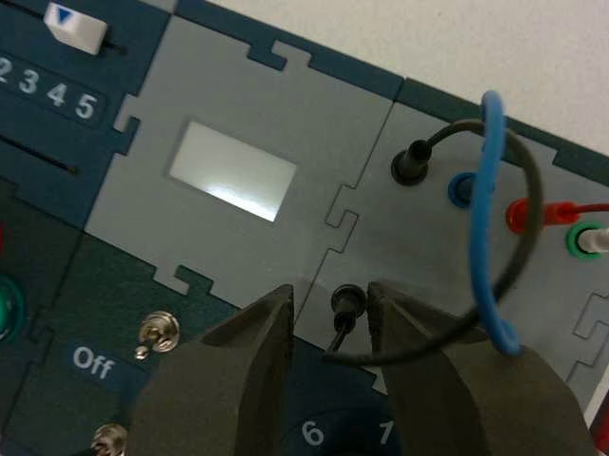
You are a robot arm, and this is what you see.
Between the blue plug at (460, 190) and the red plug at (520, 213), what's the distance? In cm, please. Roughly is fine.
Estimated: 2 cm.

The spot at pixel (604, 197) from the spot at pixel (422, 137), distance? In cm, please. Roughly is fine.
Best guess: 7 cm.

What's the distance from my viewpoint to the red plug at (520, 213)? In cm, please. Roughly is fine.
14 cm.

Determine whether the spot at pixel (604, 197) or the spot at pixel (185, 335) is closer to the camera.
Going with the spot at pixel (604, 197).

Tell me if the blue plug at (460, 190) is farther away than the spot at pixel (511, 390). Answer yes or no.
Yes

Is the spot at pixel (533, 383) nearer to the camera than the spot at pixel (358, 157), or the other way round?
It looks like the spot at pixel (533, 383) is nearer.

